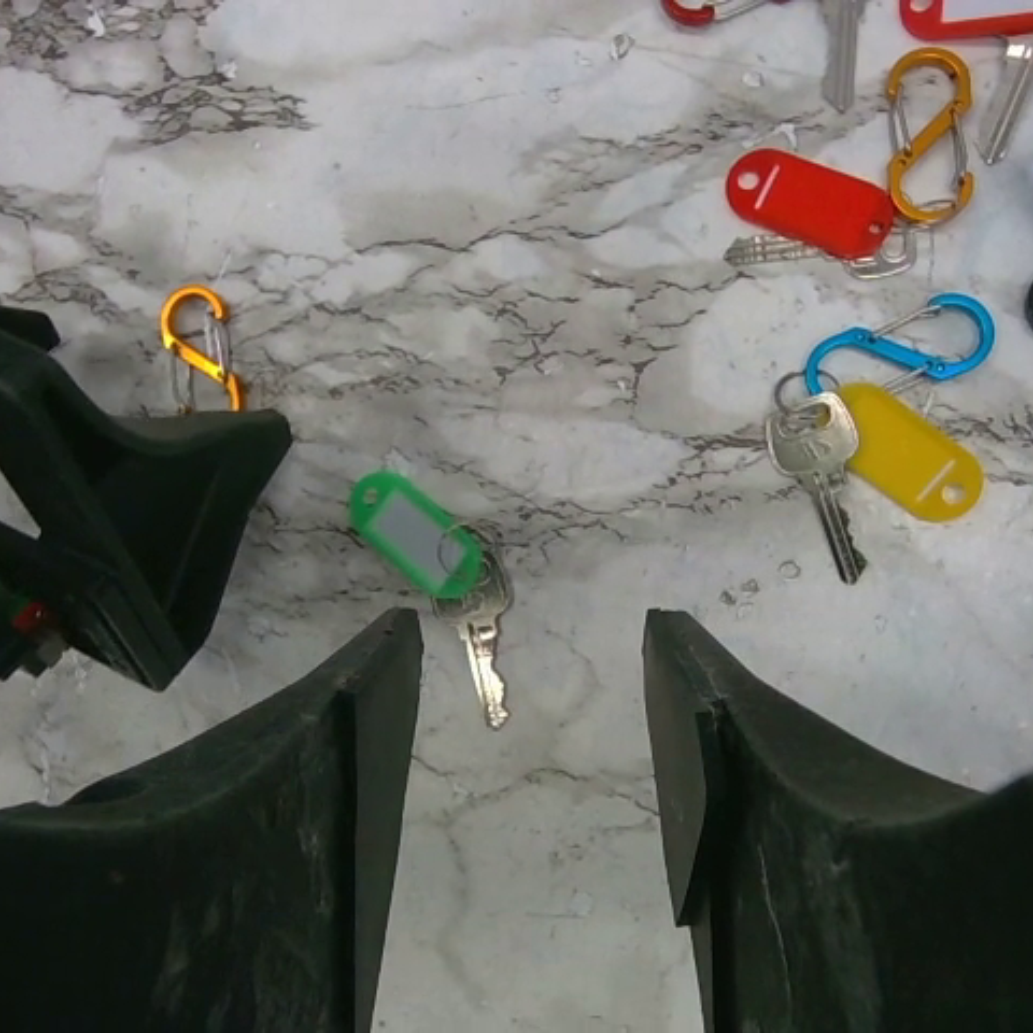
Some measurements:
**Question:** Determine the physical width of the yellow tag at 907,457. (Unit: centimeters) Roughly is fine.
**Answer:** About 2 cm across.

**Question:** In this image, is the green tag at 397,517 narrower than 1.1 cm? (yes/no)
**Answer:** No

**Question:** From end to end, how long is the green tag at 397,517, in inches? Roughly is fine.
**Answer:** Roughly 2 in.

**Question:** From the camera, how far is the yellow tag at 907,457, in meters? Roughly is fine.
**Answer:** The camera is 0.23 m from the yellow tag at 907,457.

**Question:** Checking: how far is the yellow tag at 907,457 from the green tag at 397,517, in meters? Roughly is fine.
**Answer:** 0.15 m

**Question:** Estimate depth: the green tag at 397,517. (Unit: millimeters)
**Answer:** 260 mm from the camera.

